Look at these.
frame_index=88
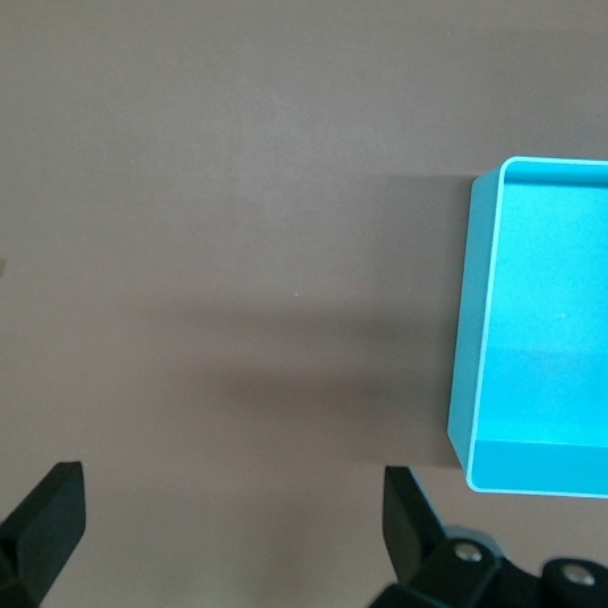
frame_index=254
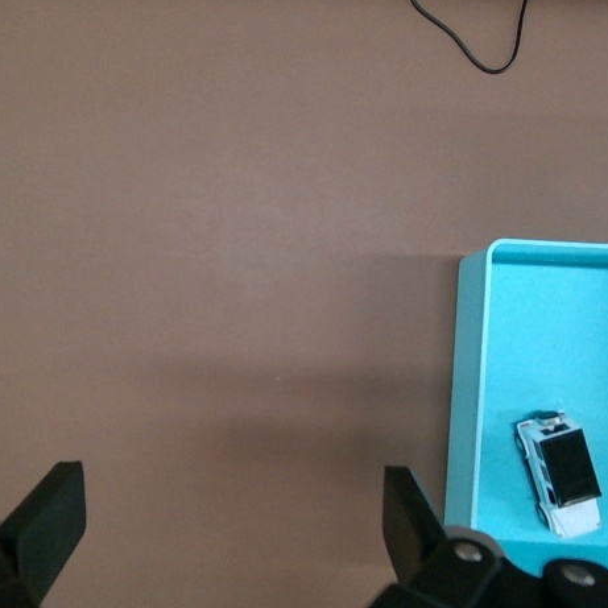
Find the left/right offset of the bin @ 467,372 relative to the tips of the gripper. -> From here, 7.8 inches to the right.
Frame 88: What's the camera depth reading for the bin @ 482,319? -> It's about 18.9 inches away.
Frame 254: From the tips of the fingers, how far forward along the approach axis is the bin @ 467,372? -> The bin @ 467,372: 12.4 inches.
